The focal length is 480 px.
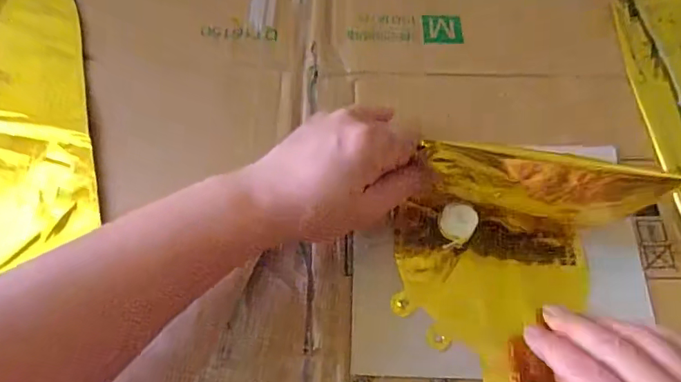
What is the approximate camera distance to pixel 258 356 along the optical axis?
297 millimetres

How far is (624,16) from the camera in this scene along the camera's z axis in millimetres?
408

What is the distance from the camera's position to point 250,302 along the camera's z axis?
1.003 ft

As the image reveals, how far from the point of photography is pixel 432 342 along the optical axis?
295 mm

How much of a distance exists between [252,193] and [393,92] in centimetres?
17.0

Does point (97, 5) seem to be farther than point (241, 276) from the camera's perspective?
Yes

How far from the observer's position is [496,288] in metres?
0.311

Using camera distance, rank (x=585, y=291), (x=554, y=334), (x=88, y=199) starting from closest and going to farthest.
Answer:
1. (x=554, y=334)
2. (x=585, y=291)
3. (x=88, y=199)

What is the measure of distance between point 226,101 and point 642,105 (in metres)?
0.322

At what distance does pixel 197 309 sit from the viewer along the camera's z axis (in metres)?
0.299

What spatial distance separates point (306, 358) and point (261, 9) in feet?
0.960

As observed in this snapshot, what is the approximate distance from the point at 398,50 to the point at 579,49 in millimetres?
152

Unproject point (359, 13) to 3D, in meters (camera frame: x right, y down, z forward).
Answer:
(0.017, -0.155, 0.413)

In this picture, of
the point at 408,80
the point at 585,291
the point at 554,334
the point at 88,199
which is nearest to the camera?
the point at 554,334

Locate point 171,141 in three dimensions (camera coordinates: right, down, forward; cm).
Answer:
(-12.2, -3.6, 34.2)

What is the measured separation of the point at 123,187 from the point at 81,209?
0.036 m

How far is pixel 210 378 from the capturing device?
0.943ft

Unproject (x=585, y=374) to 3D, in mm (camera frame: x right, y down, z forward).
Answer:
(125, 94, 242)

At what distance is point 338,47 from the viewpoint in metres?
0.397

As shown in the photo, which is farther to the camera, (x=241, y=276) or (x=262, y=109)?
(x=262, y=109)

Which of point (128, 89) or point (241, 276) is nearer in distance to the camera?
point (241, 276)

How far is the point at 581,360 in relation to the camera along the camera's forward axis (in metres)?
0.249

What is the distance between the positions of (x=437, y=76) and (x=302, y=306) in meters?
0.215
